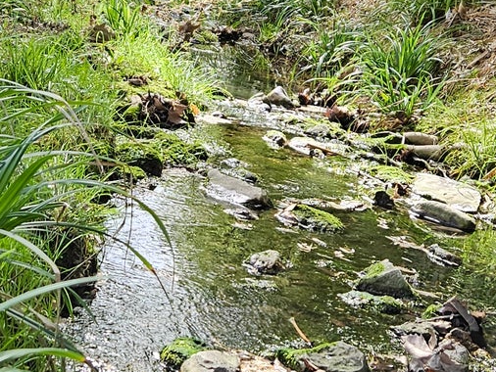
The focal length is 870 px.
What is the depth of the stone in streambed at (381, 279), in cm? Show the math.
Opposite edges: (357, 278), (413, 286)
Real size ≈ 18.1 cm
Size in the image = √((413 - 357)² + (286 - 278)²) = 57 px
Distance = focal length · real size / size in the image = 870 · 18.1 / 57 = 276.3 cm
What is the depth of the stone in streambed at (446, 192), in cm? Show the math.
Opposite edges: (412, 182), (482, 202)
Real size ≈ 31.5 cm
Size in the image = √((482 - 412)² + (202 - 182)²) = 73 px
Distance = focal length · real size / size in the image = 870 · 31.5 / 73 = 375.4 cm
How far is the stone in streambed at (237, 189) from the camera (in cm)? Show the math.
Opposite edges: (206, 182), (271, 202)
Real size ≈ 27.0 cm
Size in the image = √((271 - 206)² + (202 - 182)²) = 68 px
Distance = focal length · real size / size in the image = 870 · 27.0 / 68 = 345.4 cm
